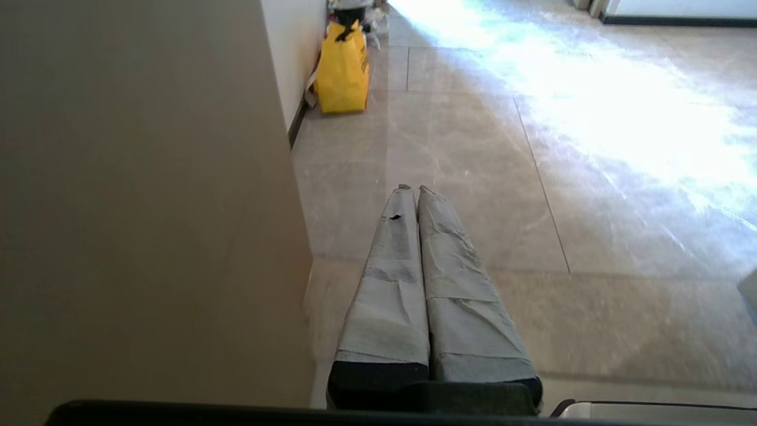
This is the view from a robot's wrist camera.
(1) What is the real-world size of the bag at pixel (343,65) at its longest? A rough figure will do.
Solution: 0.3 meters
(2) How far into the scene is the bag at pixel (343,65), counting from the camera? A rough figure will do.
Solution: 1.2 meters
